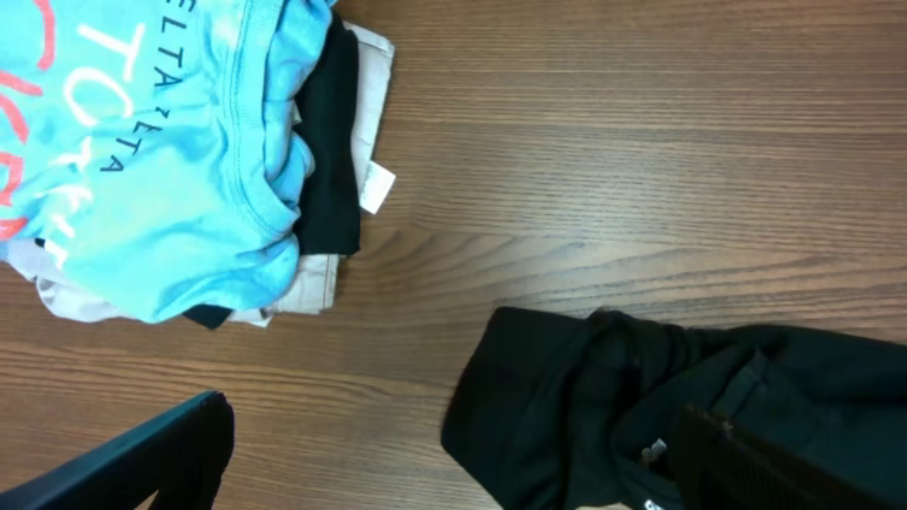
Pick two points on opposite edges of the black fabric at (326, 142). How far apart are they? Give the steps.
Actual size ≈ 14.0 cm
Edge pixels: (326, 38), (326, 252)
Apparent size = 252 - 38 = 214 px
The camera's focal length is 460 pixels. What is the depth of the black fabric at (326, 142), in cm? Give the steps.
Depth = focal length * actual size / apparent size = 460 * 14.0 / 214 = 30.1 cm
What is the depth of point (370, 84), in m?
0.347
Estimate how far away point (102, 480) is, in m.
0.062
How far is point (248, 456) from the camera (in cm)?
38.9
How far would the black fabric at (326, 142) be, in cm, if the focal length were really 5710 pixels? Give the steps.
Depth = focal length * actual size / apparent size = 5710 * 14.0 / 214 = 373.6 cm
